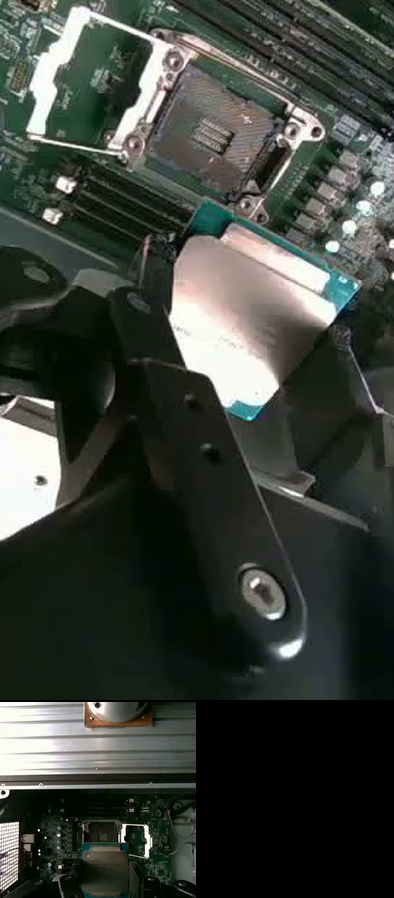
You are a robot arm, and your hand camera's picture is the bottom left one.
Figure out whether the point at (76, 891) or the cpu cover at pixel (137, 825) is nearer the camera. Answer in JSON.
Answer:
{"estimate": "point at (76, 891)"}
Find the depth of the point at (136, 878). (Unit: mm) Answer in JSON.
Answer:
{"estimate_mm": 118}
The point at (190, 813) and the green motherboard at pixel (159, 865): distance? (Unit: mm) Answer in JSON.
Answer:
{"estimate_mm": 135}
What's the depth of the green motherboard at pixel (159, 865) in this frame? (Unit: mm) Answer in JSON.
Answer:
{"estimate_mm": 337}
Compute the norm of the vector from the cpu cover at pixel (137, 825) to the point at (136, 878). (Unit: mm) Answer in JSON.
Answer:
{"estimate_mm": 233}
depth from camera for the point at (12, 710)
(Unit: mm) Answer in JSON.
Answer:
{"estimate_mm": 386}
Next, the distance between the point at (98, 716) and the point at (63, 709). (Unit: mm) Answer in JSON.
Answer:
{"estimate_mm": 90}
